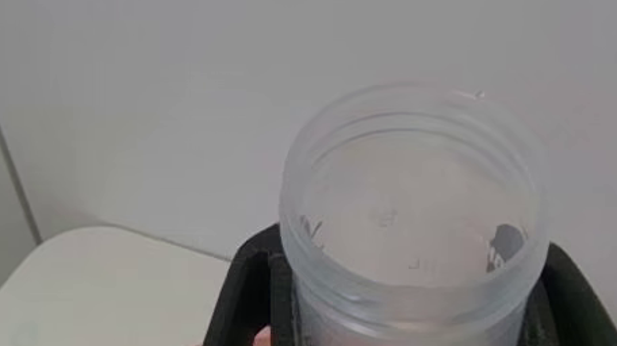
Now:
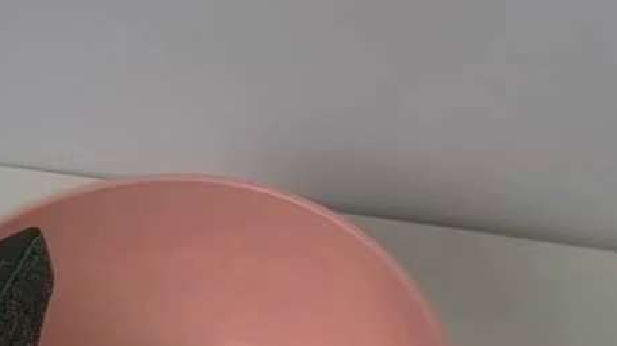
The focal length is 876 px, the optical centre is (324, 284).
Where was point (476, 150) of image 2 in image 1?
out of view
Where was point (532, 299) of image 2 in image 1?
out of view
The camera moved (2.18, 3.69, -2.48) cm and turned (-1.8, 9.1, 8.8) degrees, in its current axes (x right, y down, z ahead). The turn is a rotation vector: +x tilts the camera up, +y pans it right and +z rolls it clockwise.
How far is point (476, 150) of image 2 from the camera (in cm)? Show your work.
In image 1: out of view, so can't triangulate
Depth by eye: about 31.9 cm
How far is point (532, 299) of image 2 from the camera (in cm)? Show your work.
In image 1: out of view, so can't triangulate
Depth by eye: about 32.5 cm
